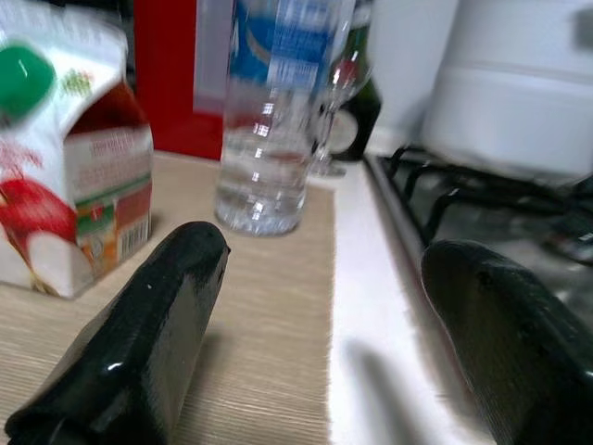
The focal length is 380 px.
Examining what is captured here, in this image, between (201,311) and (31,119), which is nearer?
(201,311)

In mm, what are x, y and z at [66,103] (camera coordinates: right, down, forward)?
(-89, -44, 144)

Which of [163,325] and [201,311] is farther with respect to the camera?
[201,311]

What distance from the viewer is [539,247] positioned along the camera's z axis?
294mm

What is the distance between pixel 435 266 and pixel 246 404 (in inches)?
3.17

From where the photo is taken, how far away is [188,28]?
14.35 inches

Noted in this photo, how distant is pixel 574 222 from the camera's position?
0.286 m

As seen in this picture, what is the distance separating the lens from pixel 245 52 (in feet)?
0.679

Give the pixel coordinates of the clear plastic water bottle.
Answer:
[273,120]

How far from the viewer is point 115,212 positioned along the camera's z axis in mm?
176

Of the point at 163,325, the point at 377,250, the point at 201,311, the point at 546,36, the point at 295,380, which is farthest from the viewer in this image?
the point at 546,36

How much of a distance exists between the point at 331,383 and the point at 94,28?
0.562ft

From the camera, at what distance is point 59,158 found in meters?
0.139

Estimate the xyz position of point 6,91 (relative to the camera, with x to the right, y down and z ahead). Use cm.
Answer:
(-11.1, -4.8, 14.2)

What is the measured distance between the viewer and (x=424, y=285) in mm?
104

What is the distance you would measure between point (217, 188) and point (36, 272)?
0.128 m

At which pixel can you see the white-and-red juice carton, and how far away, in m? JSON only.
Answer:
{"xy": [65, 176], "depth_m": 0.141}

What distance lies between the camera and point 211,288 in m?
0.090

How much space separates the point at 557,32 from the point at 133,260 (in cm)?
37.9
